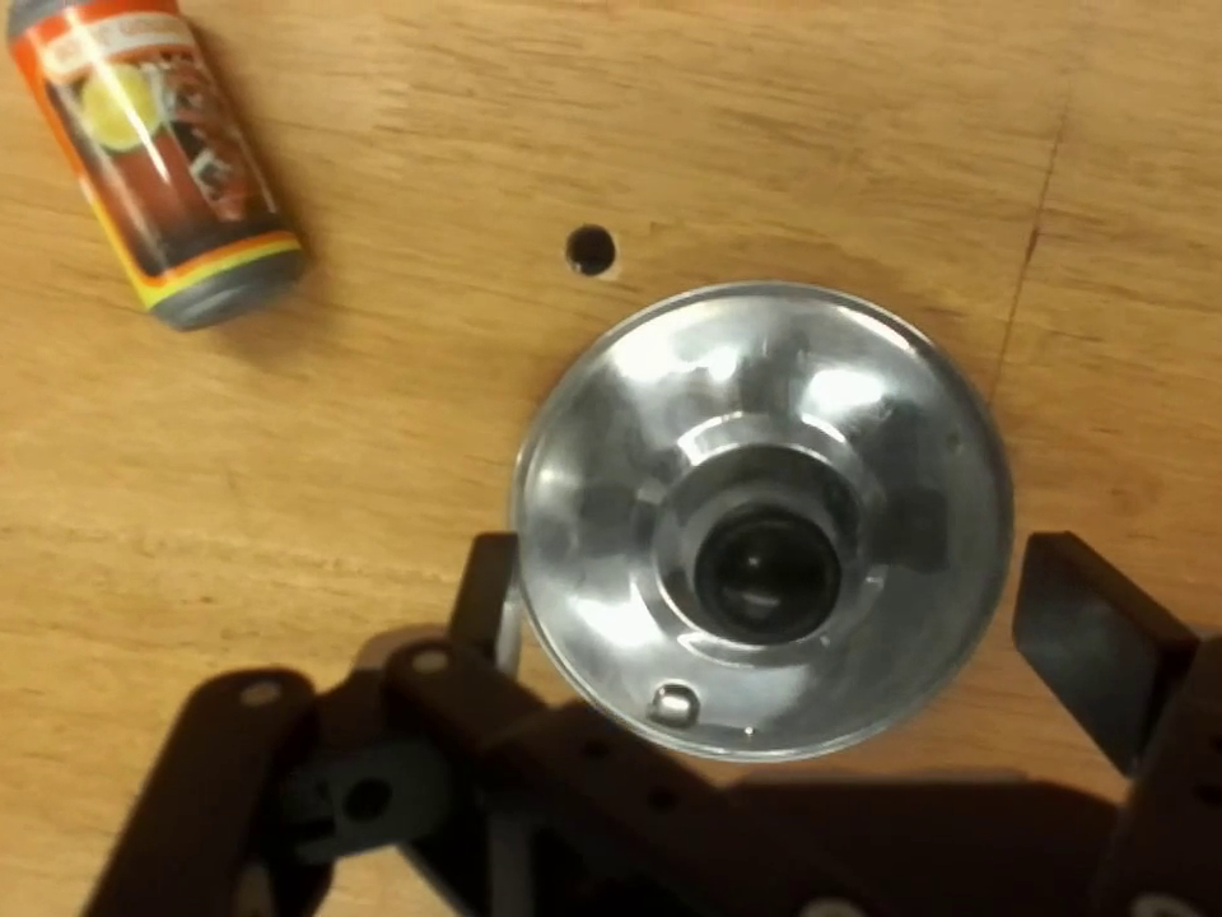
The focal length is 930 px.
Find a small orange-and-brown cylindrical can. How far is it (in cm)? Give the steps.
Pixel: (105, 52)
Edge pixels: (81, 182), (228, 106)
Size in the image = √((228 - 81)² + (182 - 106)²) = 165 px
True size ≈ 2.7 cm
Depth = focal length · true size / size in the image = 930 · 2.7 / 165 = 15.2 cm
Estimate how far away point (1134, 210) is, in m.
0.170
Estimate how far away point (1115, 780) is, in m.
0.195
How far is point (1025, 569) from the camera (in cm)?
16.2
